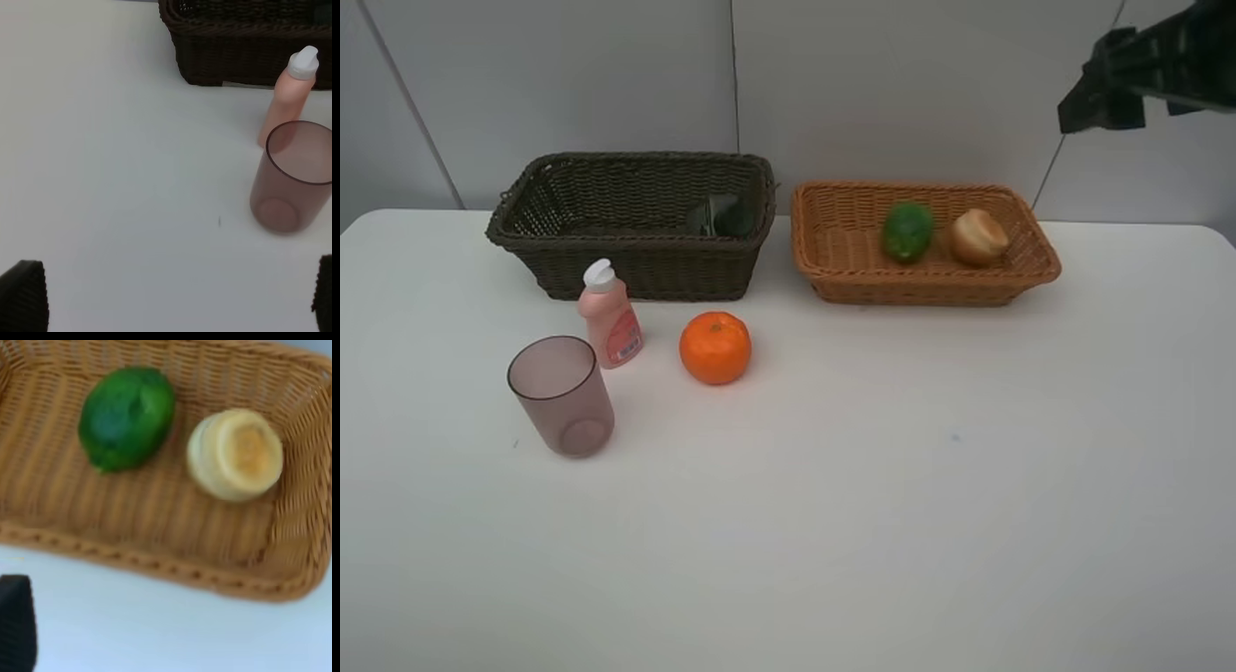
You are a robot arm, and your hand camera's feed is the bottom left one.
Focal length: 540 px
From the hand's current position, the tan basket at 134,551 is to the left.
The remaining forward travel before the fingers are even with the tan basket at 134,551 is 0.193 metres.
